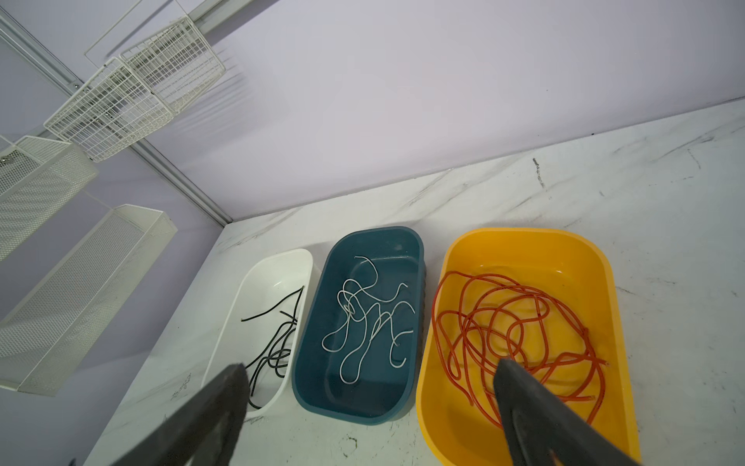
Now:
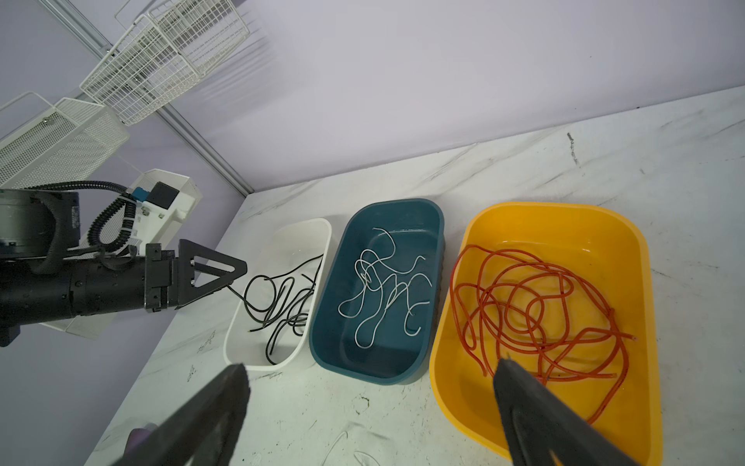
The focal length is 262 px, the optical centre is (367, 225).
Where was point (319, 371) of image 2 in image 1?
[303, 412]
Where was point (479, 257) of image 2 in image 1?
[459, 283]
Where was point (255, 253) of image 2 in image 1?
[234, 286]
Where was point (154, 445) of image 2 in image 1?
on the gripper
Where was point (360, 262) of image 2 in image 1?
[342, 293]
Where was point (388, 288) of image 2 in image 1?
[372, 318]
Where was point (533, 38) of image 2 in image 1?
[495, 74]
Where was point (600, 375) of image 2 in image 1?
[579, 398]
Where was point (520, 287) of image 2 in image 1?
[499, 311]
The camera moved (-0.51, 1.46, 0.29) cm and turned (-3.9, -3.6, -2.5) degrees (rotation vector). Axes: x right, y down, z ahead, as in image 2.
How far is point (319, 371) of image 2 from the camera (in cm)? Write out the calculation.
Match in image 1: (303, 412)
Lens distortion: small, but non-square pixels can throw off triangulation
Estimated depth ≈ 38.4 cm
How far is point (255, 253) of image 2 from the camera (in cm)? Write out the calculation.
Match in image 1: (234, 286)
Lens distortion: small
With the camera's turn undone = (234, 286) rotated by (3.9, 3.6, 2.5) degrees = (254, 261)
Shift in y = 261 − 253 = 8 px, too small to triangulate
Estimated depth ≈ 63.5 cm
